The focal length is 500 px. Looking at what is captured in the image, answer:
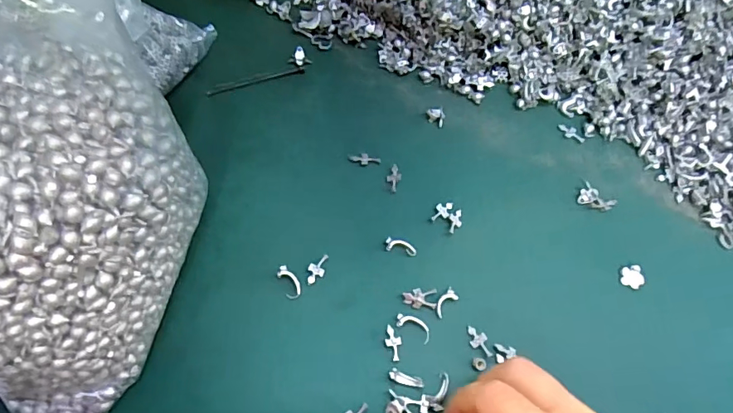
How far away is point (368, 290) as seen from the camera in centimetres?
30.9

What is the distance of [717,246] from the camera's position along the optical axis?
33.8cm

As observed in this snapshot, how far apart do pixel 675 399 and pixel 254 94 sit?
13.37 inches

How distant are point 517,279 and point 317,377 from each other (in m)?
0.141

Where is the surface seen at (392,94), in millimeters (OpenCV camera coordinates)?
(20, -85, 376)

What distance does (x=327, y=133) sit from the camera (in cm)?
35.7

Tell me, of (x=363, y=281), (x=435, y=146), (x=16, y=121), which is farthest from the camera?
(x=435, y=146)

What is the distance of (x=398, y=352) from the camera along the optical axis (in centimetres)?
29.5

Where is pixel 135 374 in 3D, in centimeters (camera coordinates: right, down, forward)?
(-12.8, 9.3, 27.4)

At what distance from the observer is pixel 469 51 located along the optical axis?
0.387 meters

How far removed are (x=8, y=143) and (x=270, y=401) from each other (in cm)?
18.1

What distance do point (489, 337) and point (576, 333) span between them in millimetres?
56

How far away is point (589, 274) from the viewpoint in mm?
326

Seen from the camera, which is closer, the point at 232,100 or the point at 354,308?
the point at 354,308

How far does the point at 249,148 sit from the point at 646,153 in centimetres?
28.8

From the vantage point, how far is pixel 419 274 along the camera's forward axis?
0.316 meters

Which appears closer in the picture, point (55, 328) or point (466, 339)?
point (55, 328)

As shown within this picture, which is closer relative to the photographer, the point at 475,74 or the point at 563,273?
the point at 563,273

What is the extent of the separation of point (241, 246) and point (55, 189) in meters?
0.131

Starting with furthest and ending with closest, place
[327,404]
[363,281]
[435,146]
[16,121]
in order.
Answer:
[435,146] → [363,281] → [327,404] → [16,121]

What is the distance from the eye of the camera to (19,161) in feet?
0.657

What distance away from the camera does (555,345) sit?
0.303 meters

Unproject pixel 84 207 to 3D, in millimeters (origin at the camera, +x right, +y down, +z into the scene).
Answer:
(-116, 1, 203)
